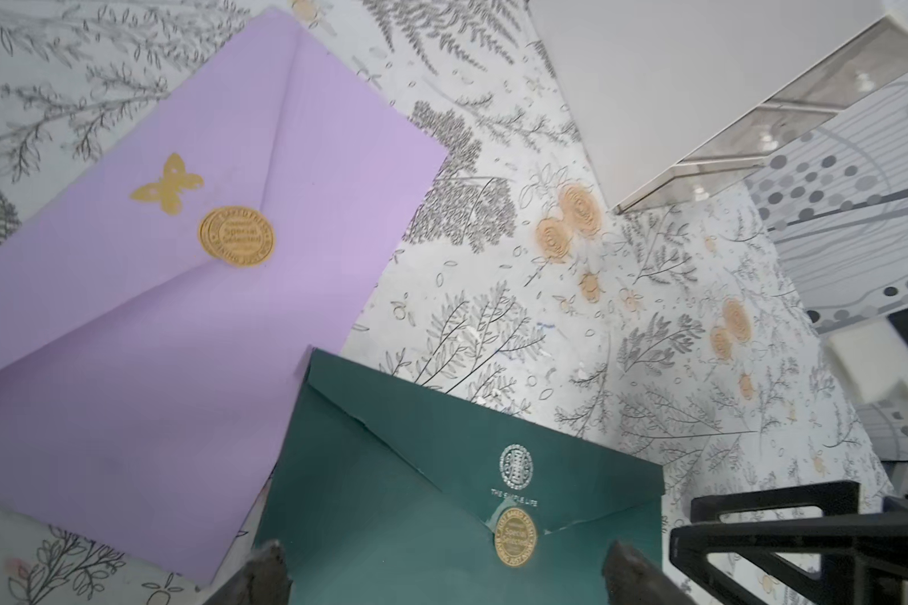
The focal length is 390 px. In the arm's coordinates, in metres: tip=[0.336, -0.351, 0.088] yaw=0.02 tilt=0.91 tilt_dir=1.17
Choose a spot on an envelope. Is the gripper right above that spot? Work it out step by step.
Envelope: at (96, 374)
Going straight down, the gripper lands at: (359, 534)
Offset right in the image: about -0.095 m
Offset up in the image: about 0.050 m
Image right, in the arm's axes = (cos(yaw), sin(yaw)) = (cos(0.02), sin(0.02)) = (1.000, 0.020)
Image up, in the arm's axes = (-sin(yaw), cos(yaw)) = (-0.020, 1.000)
Move = offset right * image right + offset up * image up = -0.095 * (1.000, 0.020) + 0.050 * (-0.020, 1.000) = (-0.096, 0.048) m
Target = tip + move = (0.336, -0.351) + (-0.096, 0.048) = (0.240, -0.303) m
Length of the move = sqrt((-0.096)^2 + 0.048^2) = 0.107 m
Lined up (within 0.02 m)? 0.107 >= 0.02, so no
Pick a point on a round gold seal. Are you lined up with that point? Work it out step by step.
Round gold seal: at (237, 232)
Going straight down, the gripper lands at: (359, 534)
Offset right in the image: about -0.062 m
Offset up in the image: about 0.111 m
Image right, in the arm's axes = (cos(yaw), sin(yaw)) = (cos(0.02), sin(0.02)) = (1.000, 0.020)
Image up, in the arm's axes = (-sin(yaw), cos(yaw)) = (-0.020, 1.000)
Move = offset right * image right + offset up * image up = -0.062 * (1.000, 0.020) + 0.111 * (-0.020, 1.000) = (-0.064, 0.110) m
Target = tip + move = (0.336, -0.351) + (-0.064, 0.110) = (0.272, -0.241) m
Length of the move = sqrt((-0.064)^2 + 0.110^2) = 0.127 m
Lined up (within 0.02 m)? 0.127 >= 0.02, so no
